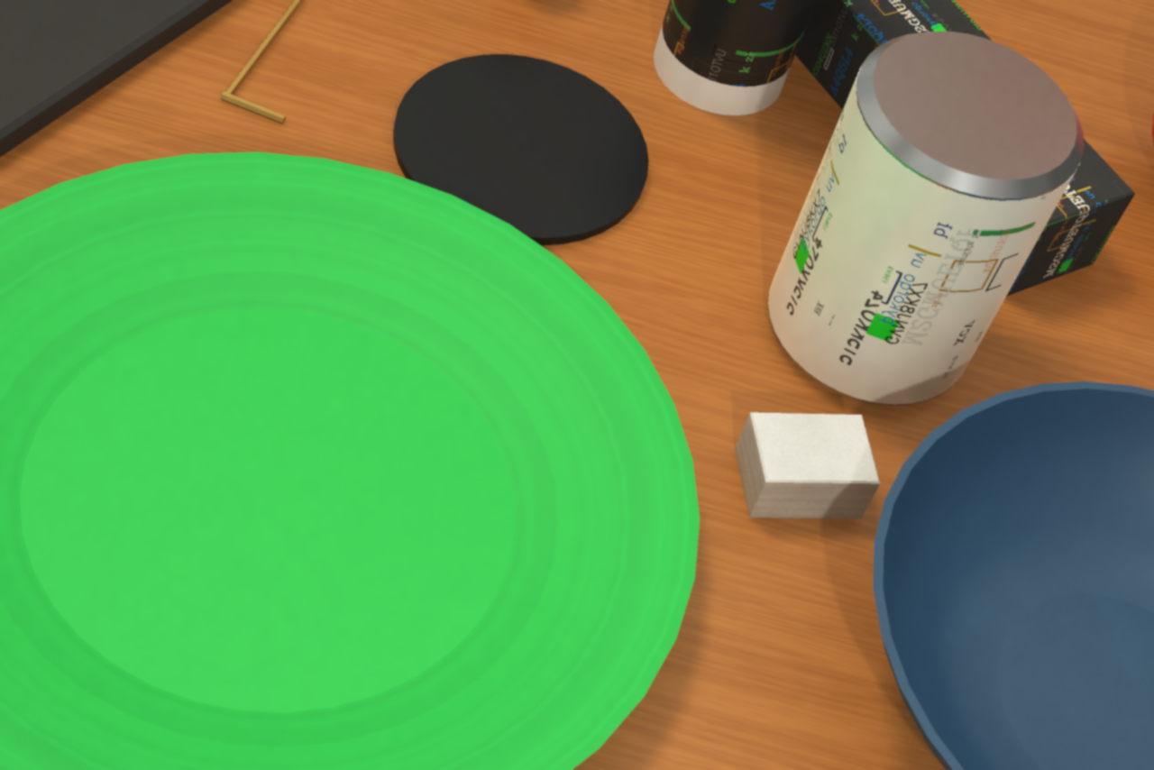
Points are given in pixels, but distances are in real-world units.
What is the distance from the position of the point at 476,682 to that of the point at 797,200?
251mm

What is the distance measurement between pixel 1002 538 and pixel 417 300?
0.20 meters

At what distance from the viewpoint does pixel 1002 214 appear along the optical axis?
0.58 m

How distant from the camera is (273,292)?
2.066 ft

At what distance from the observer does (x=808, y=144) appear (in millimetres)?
735

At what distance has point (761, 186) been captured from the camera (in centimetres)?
71.6

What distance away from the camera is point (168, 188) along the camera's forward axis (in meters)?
0.63

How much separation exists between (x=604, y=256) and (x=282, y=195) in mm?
115

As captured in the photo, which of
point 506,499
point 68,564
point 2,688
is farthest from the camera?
point 506,499

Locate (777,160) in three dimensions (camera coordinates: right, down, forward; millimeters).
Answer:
(76, -85, 726)

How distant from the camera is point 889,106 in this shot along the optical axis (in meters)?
0.59

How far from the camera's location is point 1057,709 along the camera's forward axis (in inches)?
23.22

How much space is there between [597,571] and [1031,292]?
8.92 inches

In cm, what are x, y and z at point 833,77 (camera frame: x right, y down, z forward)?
(10.0, -12.0, 74.9)

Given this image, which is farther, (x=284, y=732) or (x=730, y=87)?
(x=730, y=87)

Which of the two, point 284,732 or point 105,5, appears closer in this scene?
point 284,732

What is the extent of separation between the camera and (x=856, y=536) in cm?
62.2
